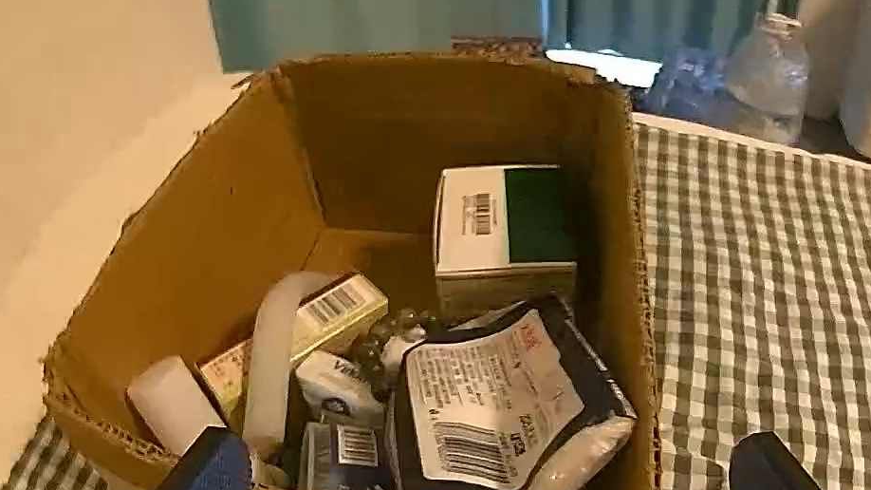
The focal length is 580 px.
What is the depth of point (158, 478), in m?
0.159
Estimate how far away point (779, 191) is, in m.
0.462
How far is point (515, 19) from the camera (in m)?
1.784
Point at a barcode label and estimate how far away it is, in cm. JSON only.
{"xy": [466, 450], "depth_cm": 18.8}
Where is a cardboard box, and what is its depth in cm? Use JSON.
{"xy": [319, 172], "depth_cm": 39.7}
